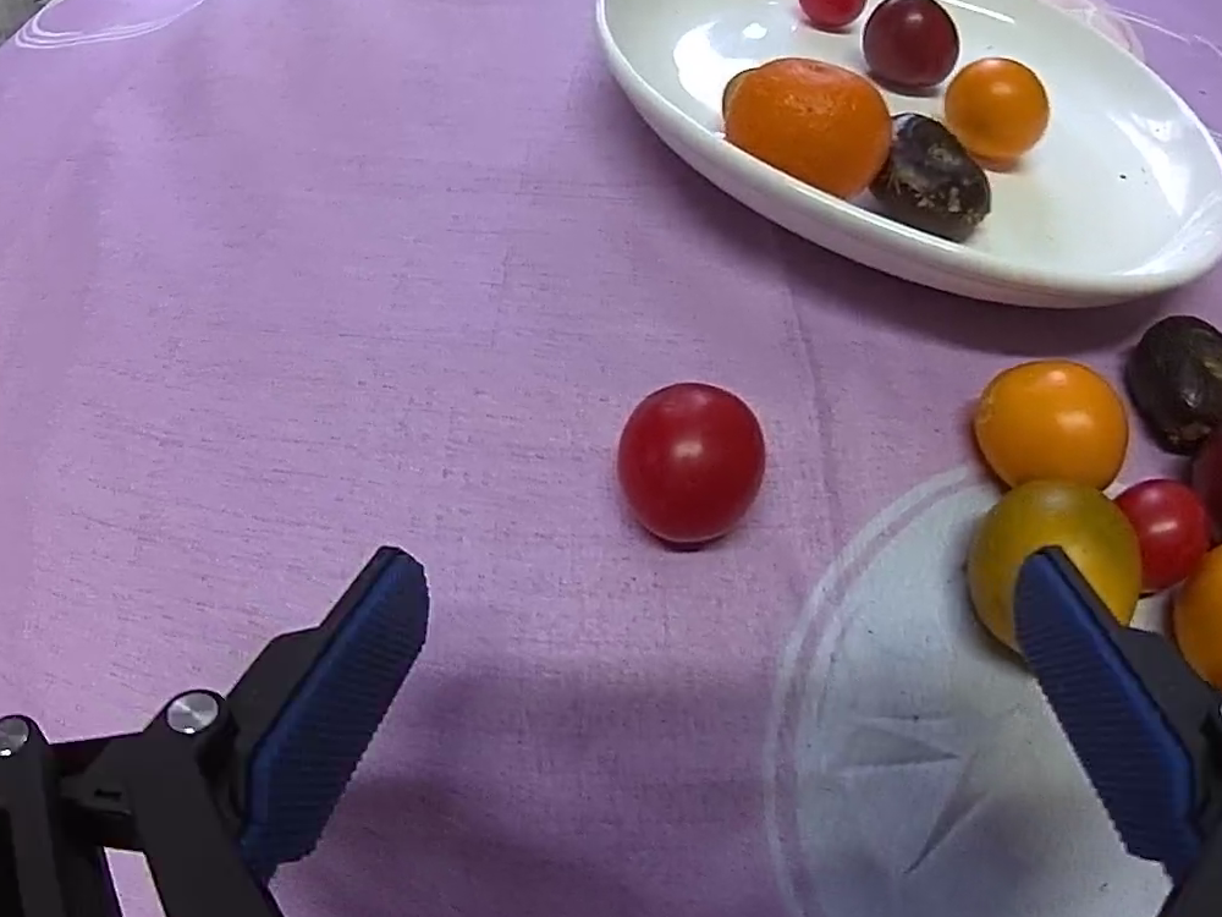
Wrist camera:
Suppose a robot must pull the white oval plate at (1122, 232), not push it, so it ends up further off-centre in the image. Which side of the white oval plate at (1122, 232) should the gripper hold, left or right?
right
Is there more horizontal room between the white oval plate at (1122, 232) and the left edge of the photo than between it and the right edge?
yes
